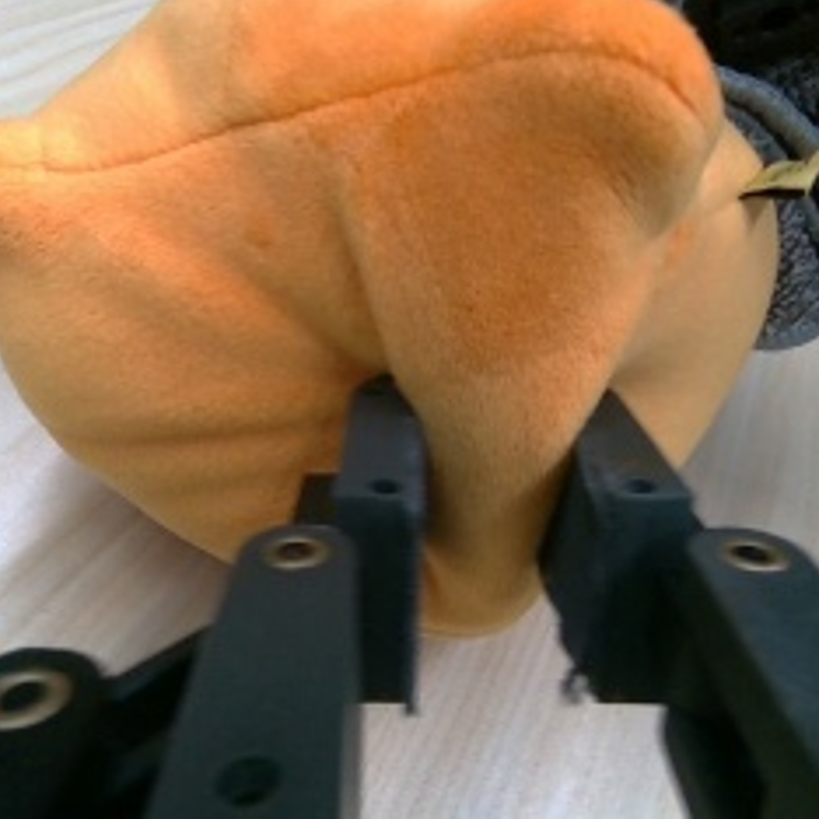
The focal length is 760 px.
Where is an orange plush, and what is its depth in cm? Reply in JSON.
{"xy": [372, 243], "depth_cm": 8.1}
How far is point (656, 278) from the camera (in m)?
0.09
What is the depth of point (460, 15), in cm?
7.6
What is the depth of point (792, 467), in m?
0.23
